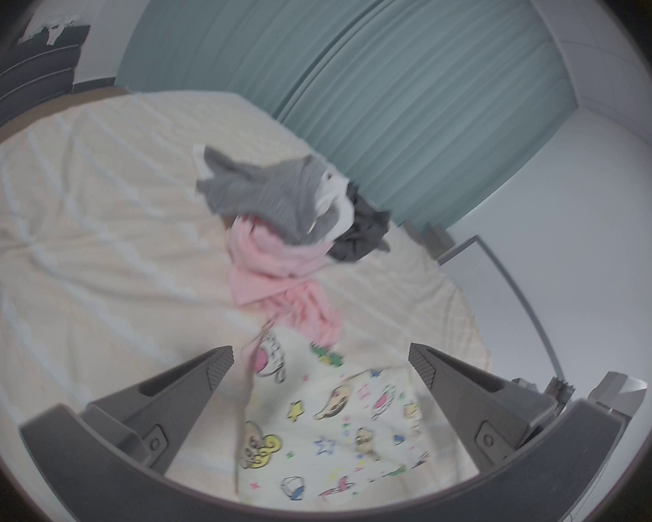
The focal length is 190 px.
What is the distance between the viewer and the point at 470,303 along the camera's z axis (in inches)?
44.94

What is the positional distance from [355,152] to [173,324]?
1.402m

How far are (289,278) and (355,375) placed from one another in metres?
0.157

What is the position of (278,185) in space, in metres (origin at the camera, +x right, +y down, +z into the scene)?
(-0.059, -0.094, 0.221)

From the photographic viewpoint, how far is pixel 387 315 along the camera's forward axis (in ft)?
1.529

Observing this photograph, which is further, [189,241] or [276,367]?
[189,241]

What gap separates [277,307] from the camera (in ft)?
0.774

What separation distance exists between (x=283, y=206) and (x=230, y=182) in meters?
0.124

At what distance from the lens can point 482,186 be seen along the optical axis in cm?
136.2

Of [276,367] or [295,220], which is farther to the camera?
[295,220]

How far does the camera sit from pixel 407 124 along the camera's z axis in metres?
1.058

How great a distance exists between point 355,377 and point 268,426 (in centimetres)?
13.0

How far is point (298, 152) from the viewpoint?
2.433 feet

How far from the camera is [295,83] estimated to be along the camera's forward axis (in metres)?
0.893

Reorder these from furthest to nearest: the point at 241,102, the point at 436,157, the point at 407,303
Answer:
the point at 436,157
the point at 241,102
the point at 407,303

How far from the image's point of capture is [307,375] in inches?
6.82

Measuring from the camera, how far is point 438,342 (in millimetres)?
602

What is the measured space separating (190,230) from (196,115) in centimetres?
46.3

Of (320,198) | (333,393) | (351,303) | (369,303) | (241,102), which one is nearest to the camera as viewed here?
(333,393)

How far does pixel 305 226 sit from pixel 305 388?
194 mm

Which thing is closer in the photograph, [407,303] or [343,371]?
[343,371]

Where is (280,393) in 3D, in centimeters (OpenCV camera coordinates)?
(-4.1, 12.2, 14.8)

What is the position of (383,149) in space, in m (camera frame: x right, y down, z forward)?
(0.419, -0.794, 1.196)
